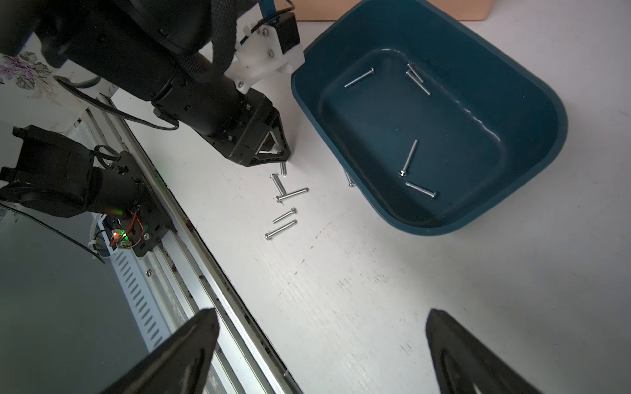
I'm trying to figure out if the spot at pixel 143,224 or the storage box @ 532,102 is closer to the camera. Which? the storage box @ 532,102
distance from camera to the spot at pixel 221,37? 145 mm
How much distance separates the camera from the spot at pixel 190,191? 352 mm
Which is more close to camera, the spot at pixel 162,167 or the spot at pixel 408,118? the spot at pixel 408,118
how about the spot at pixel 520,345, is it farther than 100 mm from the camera yep
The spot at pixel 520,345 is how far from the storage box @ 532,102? 197 mm
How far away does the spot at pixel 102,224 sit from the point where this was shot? 394 mm
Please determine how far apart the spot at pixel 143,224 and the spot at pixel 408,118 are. 413 mm
